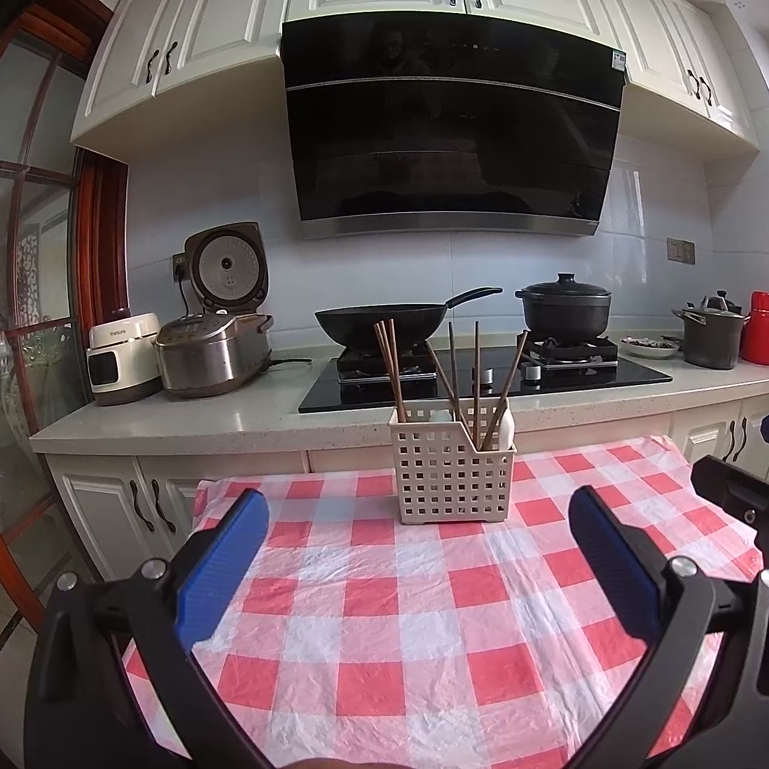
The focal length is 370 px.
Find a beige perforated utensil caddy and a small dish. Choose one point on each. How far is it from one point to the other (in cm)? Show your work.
Beige perforated utensil caddy: pixel (445, 481), depth: about 43.7 cm
Small dish: pixel (632, 345), depth: about 95.2 cm
Offset in the image plane: about 65.1 cm
Depth offset = 95.2 - 43.7 = 51.5 cm
Straight-line distance = sqrt(offset in the image plane^2 + depth offset^2) = sqrt(65.1^2 + 51.5^2) = 83.0 cm
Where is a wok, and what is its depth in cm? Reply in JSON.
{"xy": [349, 326], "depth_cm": 73.9}
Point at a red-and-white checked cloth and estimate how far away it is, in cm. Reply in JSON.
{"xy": [366, 636], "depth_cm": 28.6}
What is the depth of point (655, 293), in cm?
118.3
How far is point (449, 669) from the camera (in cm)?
24.7
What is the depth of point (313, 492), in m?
0.544
